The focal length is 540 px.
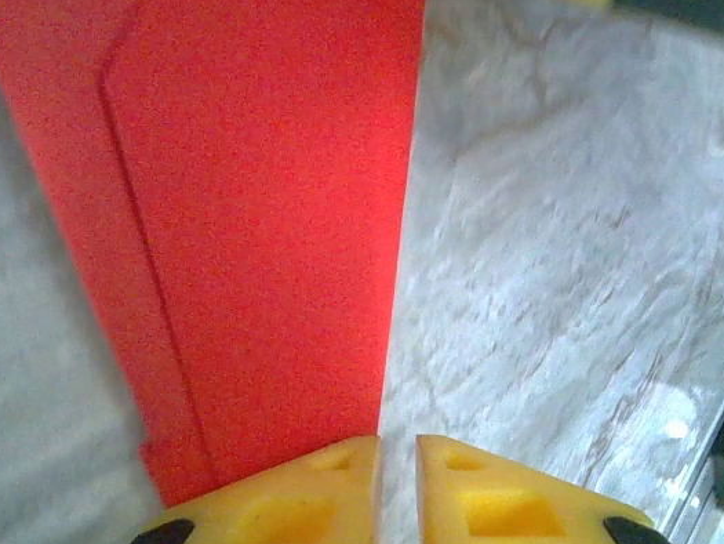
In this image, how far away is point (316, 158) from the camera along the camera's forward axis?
0.077 m

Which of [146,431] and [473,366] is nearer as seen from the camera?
[146,431]

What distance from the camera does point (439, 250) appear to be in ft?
0.325

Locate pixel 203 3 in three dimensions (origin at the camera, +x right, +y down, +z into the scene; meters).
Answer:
(-0.018, -0.031, 0.063)

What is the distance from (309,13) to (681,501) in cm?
25.9

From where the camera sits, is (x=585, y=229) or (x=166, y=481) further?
(x=585, y=229)

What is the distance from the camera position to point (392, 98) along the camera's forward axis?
8.4cm

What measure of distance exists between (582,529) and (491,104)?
0.241ft

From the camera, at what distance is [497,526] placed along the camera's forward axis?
0.072m

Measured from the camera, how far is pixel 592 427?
0.514 ft

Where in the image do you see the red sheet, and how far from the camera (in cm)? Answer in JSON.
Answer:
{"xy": [255, 206], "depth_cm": 7.2}

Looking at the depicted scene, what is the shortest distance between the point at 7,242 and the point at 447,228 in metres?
0.068

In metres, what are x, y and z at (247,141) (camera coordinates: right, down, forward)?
(-0.015, -0.017, 0.070)

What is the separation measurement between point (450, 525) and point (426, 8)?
76 mm

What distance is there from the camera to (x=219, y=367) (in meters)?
0.073

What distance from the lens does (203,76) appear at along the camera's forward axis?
6.4 cm

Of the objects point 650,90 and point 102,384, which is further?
point 650,90

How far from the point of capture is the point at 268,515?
2.84 inches
